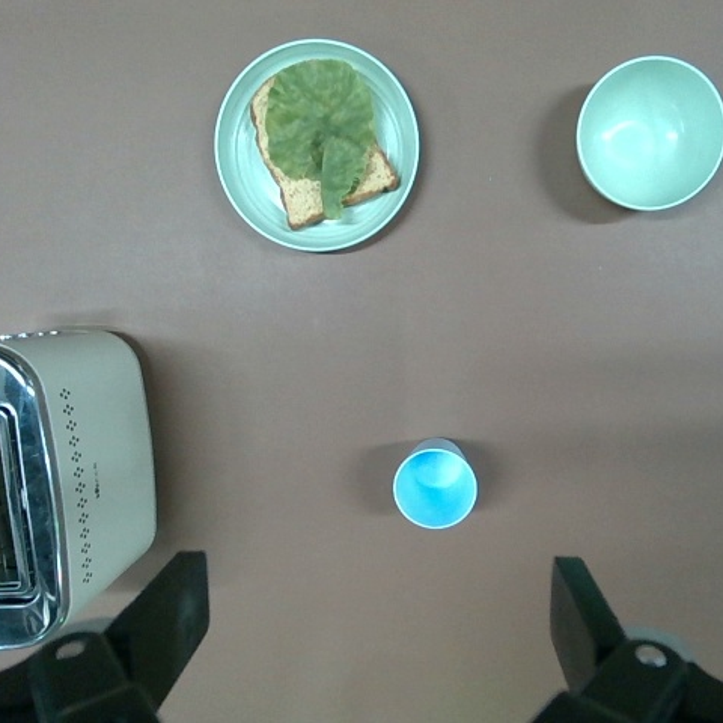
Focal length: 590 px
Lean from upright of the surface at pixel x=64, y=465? ~4 degrees.
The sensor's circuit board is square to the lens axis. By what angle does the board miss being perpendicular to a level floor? ~80 degrees.
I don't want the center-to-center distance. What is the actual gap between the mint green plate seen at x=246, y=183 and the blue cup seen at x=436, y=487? ~0.202 m.
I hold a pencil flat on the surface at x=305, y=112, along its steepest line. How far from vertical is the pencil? ~89 degrees.
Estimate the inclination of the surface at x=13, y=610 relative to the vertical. ~87 degrees.
